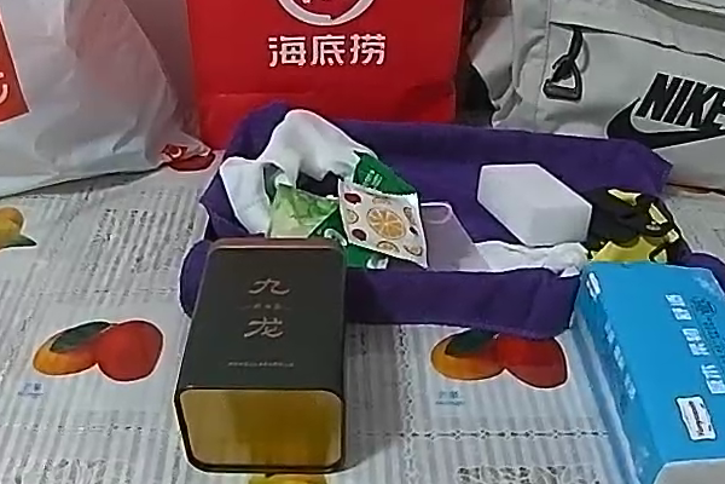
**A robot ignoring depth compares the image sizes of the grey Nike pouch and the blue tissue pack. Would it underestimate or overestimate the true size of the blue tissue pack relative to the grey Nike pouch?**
overestimate

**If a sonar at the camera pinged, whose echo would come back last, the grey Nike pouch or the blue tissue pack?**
the grey Nike pouch

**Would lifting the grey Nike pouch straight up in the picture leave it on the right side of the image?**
yes

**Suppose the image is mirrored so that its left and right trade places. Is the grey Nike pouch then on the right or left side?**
left

